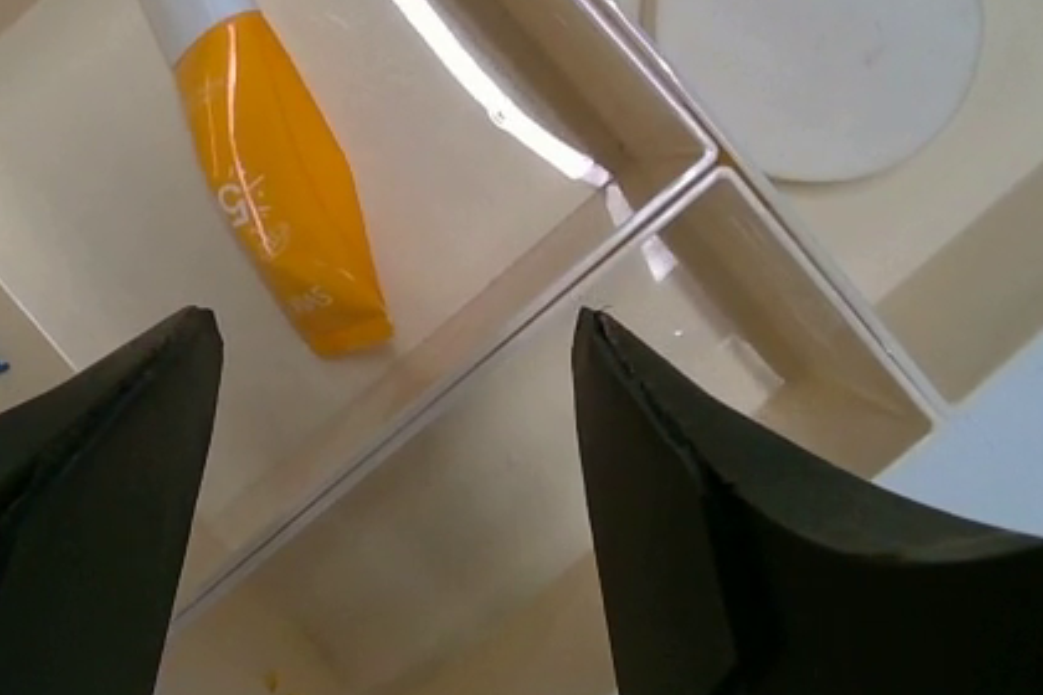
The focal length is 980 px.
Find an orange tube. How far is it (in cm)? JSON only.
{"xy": [259, 177], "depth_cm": 23.9}
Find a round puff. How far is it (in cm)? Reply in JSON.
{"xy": [818, 21], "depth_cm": 25.5}
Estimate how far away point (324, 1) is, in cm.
26.6
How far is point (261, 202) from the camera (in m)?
0.239
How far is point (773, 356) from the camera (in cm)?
26.5
